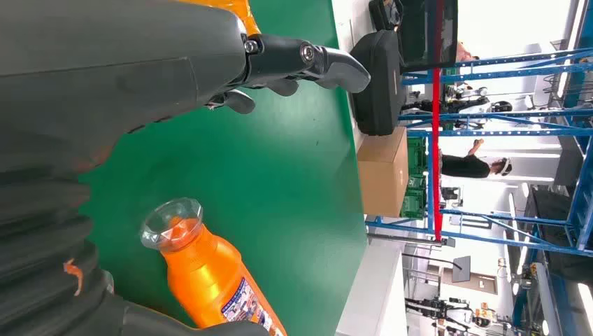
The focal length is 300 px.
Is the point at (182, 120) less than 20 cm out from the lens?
no
